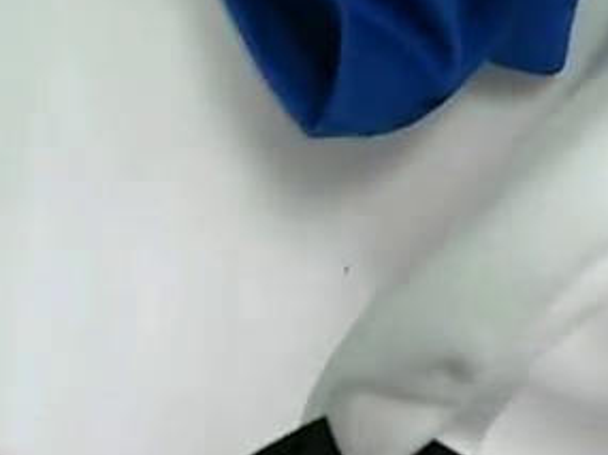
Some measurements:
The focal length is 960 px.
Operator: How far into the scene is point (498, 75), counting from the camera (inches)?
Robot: 7.5 in
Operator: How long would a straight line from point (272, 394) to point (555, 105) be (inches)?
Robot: 3.8 in
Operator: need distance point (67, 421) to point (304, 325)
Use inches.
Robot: 3.6 in
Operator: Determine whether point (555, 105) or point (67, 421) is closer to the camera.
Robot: point (555, 105)
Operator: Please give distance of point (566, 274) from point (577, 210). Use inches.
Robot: 0.4 in
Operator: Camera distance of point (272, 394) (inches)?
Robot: 9.1 in
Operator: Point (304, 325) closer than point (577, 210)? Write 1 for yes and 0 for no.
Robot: 0
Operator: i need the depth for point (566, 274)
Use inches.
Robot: 5.8 in
